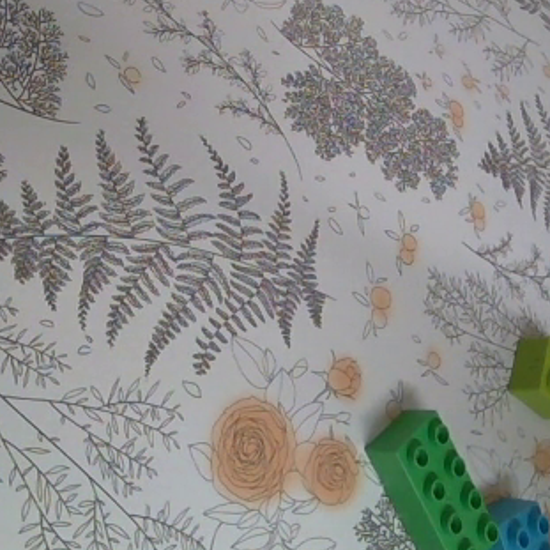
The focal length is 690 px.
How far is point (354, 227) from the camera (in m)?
0.332
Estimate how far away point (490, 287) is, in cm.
37.2
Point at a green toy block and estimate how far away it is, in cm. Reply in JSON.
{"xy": [439, 504], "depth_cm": 29.1}
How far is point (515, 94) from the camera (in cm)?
43.1
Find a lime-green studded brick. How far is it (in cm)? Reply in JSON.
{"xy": [549, 377], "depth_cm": 34.8}
